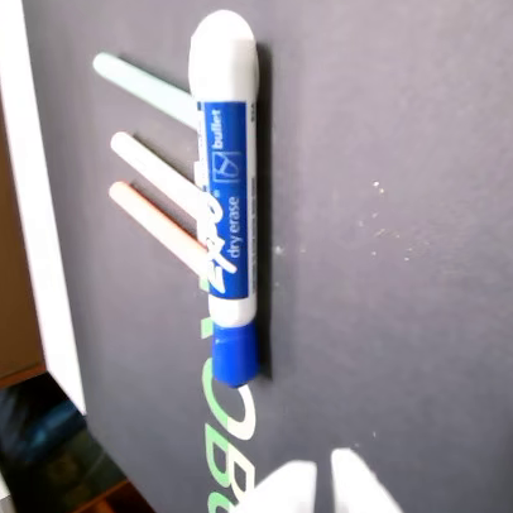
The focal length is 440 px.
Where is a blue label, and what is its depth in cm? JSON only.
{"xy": [225, 119], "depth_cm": 12.8}
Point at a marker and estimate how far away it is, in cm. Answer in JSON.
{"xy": [223, 70], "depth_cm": 12.3}
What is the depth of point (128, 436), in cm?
30.0
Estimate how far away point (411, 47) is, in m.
0.100
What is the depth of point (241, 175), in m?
0.135
